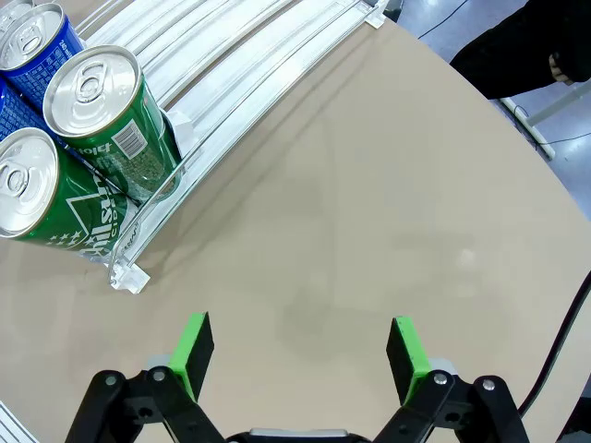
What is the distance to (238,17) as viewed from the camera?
0.292 meters

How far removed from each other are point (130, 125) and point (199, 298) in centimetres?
15.4

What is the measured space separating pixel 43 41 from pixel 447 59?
1.805 m

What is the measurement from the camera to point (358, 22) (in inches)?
12.24

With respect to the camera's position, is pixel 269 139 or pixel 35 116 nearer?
pixel 35 116

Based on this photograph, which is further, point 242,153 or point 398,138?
point 398,138

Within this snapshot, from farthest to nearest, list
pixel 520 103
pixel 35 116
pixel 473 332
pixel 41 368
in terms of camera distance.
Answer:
1. pixel 520 103
2. pixel 473 332
3. pixel 41 368
4. pixel 35 116

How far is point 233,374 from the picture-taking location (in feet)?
0.803

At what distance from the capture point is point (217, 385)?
0.792ft

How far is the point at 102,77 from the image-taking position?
0.124 metres

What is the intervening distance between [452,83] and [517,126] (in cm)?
157.6

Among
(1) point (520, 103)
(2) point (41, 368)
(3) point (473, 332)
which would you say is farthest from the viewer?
(1) point (520, 103)

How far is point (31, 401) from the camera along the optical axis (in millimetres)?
209

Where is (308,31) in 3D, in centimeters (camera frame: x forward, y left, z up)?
(30.1, -1.4, 20.3)

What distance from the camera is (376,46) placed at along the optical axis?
31.3 centimetres

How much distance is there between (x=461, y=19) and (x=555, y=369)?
202.5 cm

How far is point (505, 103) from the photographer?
56.94 inches

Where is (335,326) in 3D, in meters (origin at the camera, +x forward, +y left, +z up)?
(0.262, -0.033, -0.080)

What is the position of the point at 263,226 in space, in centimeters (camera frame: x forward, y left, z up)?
(26.6, 2.5, 0.2)

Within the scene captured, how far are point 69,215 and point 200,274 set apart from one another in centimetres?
13.1

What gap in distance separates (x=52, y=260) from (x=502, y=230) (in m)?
0.435

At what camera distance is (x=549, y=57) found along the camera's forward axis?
565 mm
